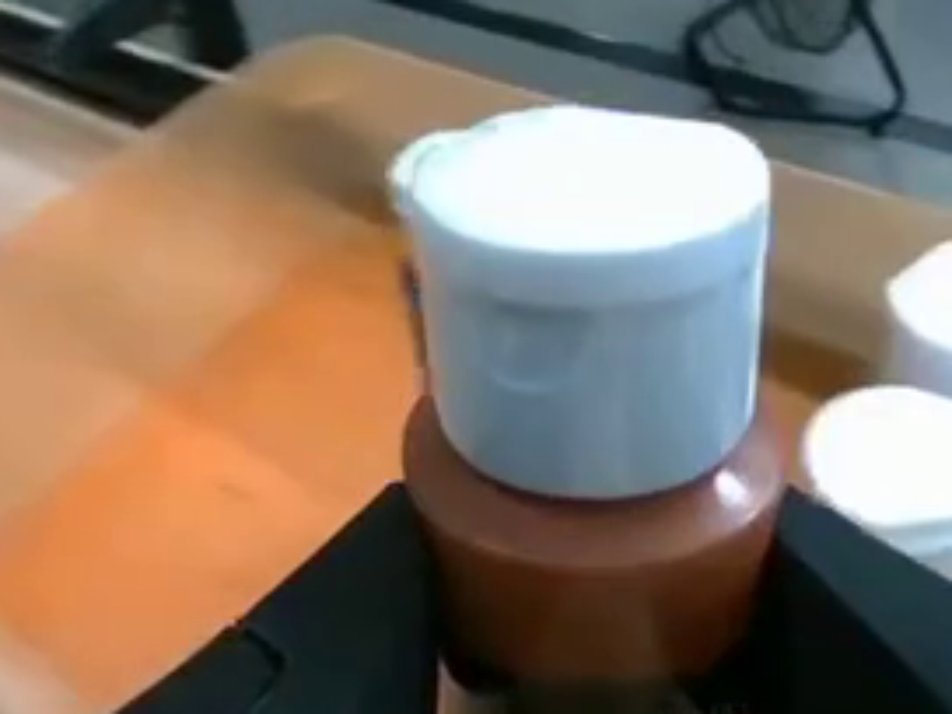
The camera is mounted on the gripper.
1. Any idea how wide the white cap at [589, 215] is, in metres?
Around 0.026m
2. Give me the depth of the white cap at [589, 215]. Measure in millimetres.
Around 82mm
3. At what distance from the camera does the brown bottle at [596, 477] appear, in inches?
Around 3.4in
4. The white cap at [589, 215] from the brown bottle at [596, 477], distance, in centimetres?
Around 2.0cm
